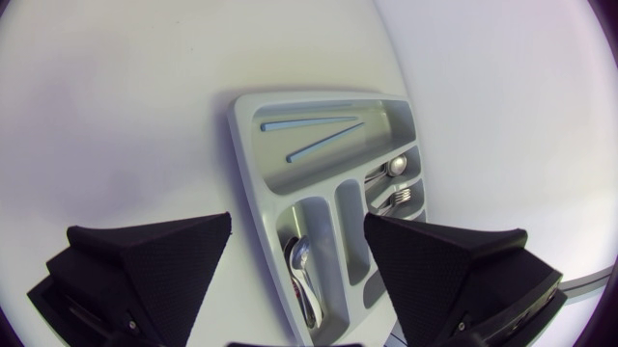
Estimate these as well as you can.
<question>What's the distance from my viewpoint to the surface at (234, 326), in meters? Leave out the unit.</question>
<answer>0.153</answer>
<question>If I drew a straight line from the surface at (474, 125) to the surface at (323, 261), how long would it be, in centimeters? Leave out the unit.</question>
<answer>57.6</answer>
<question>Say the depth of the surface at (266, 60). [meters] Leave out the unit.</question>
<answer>0.214</answer>
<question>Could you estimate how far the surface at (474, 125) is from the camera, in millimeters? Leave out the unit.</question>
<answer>472</answer>
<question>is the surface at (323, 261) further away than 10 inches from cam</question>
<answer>No.</answer>
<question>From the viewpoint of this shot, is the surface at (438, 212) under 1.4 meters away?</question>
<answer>Yes.</answer>
